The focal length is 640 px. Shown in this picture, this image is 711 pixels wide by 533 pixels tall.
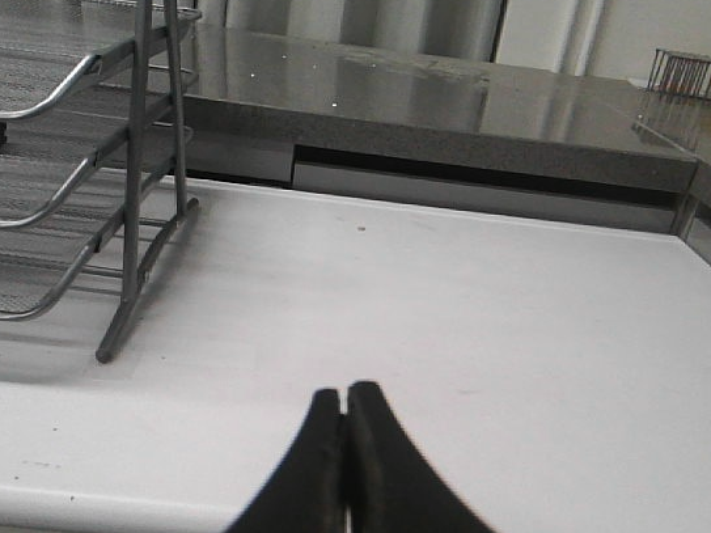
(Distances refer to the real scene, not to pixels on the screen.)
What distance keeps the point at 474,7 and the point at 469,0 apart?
16 mm

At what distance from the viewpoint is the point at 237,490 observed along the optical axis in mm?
343

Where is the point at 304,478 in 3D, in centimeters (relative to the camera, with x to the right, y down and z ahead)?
(-0.6, 2.7, 8.2)

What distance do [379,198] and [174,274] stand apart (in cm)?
29.6

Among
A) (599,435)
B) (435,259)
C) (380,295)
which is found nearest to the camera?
(599,435)

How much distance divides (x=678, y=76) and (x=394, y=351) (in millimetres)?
998

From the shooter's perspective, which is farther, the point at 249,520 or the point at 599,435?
the point at 599,435

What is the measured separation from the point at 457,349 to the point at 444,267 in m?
0.14

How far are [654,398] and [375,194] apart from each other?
0.39 metres

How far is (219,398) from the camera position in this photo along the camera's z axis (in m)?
0.41

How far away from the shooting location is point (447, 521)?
2.81 inches

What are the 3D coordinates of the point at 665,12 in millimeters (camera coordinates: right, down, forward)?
(596, -489, 1260)

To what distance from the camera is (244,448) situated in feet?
1.22

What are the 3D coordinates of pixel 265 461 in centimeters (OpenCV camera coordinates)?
(-5.1, 11.0, 36.4)

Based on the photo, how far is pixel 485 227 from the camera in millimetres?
722

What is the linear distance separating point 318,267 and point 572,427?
0.26 metres

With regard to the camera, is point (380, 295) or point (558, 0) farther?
point (558, 0)

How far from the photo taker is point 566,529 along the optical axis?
35.2 centimetres

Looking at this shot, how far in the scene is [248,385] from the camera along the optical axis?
0.42m

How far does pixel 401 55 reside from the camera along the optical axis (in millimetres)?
1199

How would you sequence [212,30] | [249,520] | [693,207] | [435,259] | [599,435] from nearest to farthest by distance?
[249,520] < [599,435] < [435,259] < [693,207] < [212,30]

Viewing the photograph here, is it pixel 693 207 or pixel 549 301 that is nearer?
pixel 549 301

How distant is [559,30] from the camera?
4.107 ft
